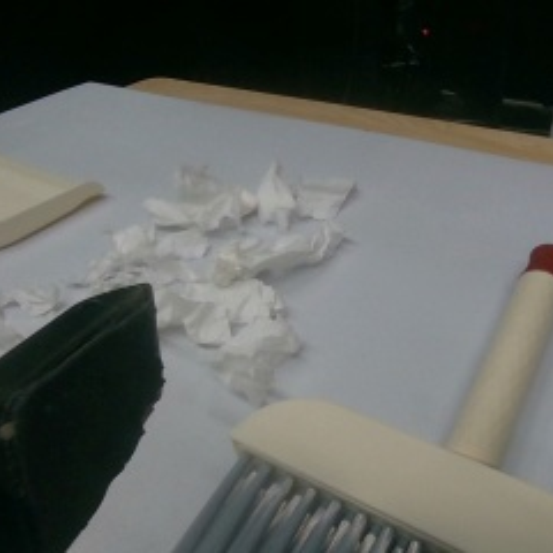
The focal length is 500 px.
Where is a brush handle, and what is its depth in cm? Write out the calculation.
Location: (489, 411)
Edges: (492, 343), (537, 361)
Apparent size = √((537 − 492)² + (361 − 343)²) = 48 px
Real size ≈ 2.1 cm
Depth = focal length × real size ÷ apparent size = 500 × 2.1 ÷ 48 = 21.9 cm
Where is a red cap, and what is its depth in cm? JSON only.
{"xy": [551, 259], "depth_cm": 25.8}
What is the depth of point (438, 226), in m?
0.323
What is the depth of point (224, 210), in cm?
32.6
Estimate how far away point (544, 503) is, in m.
0.175
